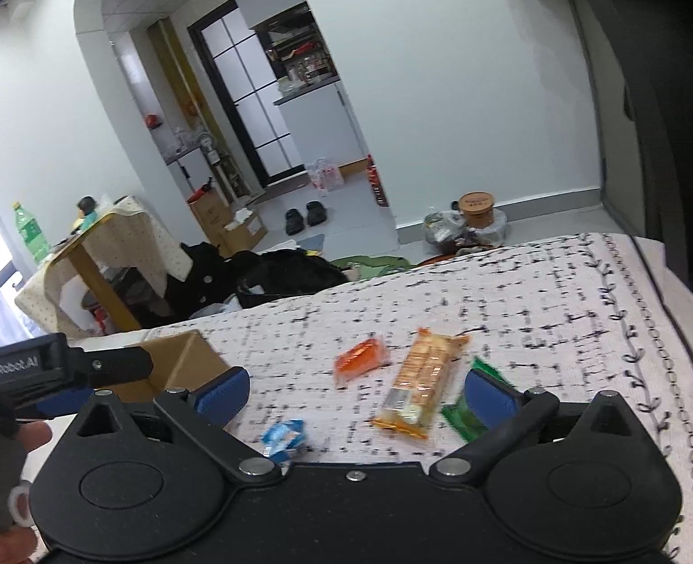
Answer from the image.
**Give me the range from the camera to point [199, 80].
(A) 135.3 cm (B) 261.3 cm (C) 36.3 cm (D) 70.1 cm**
(B)

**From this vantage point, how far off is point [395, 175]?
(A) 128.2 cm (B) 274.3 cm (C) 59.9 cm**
(A)

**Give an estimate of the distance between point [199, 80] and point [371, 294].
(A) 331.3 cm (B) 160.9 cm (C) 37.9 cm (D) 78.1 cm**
(A)

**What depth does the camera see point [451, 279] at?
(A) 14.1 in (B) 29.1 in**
(A)

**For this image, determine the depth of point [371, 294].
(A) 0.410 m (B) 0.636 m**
(A)

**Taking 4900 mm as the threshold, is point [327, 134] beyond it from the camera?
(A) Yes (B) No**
(B)

